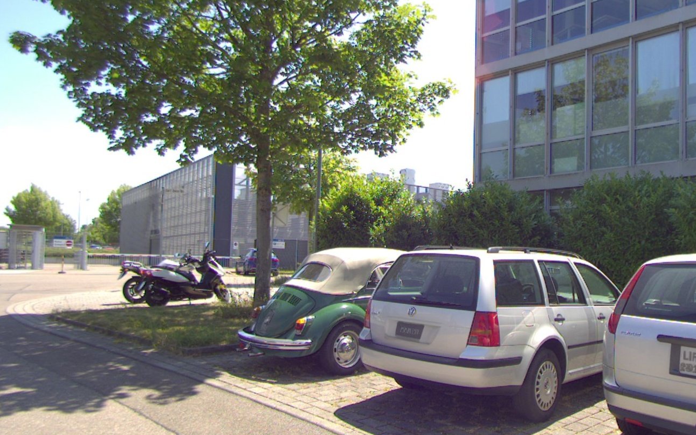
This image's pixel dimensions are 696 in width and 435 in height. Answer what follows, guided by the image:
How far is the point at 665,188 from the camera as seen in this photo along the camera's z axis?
969 centimetres

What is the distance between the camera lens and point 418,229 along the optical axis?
13.8 meters

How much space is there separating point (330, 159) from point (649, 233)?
1358cm

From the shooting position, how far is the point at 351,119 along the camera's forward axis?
1212 cm

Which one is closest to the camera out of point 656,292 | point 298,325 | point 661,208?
point 656,292

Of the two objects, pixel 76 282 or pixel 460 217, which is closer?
pixel 460 217

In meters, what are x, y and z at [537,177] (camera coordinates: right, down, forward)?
(5.41, -1.10, 14.65)

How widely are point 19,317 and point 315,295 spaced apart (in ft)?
22.3

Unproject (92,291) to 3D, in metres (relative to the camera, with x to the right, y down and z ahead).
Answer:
(-6.96, 2.00, 15.68)

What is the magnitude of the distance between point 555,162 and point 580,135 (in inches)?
41.9

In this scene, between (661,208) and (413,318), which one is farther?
(661,208)

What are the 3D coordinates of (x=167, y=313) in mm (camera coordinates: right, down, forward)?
(-3192, 1677, 9969)

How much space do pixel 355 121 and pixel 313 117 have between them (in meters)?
1.24

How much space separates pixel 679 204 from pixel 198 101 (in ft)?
27.3

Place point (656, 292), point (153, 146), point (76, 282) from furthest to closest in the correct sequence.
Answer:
point (76, 282) > point (153, 146) > point (656, 292)

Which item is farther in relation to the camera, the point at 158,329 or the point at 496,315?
the point at 158,329

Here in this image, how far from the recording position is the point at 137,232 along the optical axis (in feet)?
212

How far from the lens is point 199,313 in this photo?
33.2 ft

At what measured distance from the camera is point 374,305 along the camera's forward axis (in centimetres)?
488

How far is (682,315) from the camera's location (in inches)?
122

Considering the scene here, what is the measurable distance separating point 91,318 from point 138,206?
193 ft

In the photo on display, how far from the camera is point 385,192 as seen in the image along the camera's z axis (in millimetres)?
15193

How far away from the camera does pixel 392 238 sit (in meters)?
13.3
